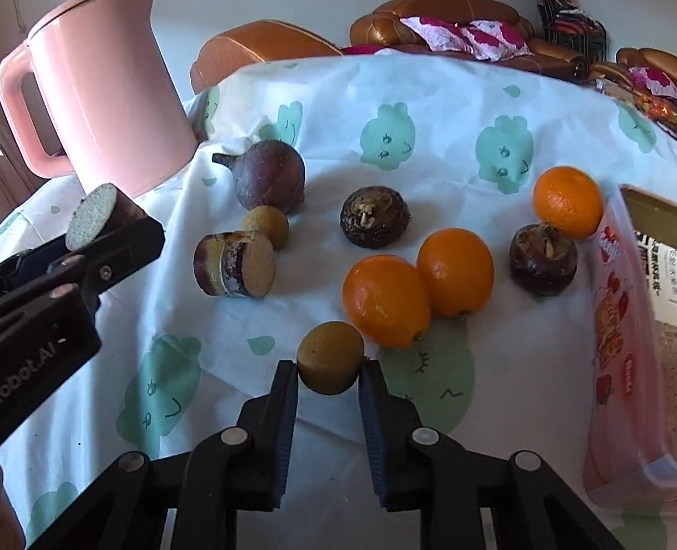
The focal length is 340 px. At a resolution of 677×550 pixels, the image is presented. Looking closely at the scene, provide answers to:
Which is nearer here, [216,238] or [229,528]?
[229,528]

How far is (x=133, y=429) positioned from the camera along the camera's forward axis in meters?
0.124

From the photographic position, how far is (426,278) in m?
0.141

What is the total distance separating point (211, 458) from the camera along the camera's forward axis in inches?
2.52

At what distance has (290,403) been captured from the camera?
0.318 ft

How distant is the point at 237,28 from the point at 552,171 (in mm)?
1392

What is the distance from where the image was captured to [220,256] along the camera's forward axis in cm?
15.5

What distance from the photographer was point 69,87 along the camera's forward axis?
19.6 centimetres

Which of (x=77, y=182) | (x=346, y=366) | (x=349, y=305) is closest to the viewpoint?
(x=346, y=366)

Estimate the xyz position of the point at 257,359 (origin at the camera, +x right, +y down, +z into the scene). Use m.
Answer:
(-0.036, 0.038, 0.147)

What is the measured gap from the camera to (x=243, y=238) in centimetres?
16.1

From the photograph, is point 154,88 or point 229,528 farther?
point 154,88

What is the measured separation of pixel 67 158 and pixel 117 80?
12.4 centimetres

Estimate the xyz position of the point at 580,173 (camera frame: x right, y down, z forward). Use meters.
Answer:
(0.145, -0.061, 0.161)

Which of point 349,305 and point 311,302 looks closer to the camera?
point 349,305

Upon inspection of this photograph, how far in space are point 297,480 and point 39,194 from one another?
0.436 meters

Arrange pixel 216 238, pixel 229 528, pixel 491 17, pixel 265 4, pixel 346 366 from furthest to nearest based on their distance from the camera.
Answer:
pixel 491 17 → pixel 265 4 → pixel 216 238 → pixel 346 366 → pixel 229 528

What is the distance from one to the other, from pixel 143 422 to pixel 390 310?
0.394 ft

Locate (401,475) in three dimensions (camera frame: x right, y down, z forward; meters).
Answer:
(0.014, 0.044, 0.065)

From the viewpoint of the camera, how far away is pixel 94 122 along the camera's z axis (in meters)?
0.229

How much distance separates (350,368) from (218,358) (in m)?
0.070

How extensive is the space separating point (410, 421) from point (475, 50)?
2.539 m

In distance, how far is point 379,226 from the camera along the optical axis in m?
0.176
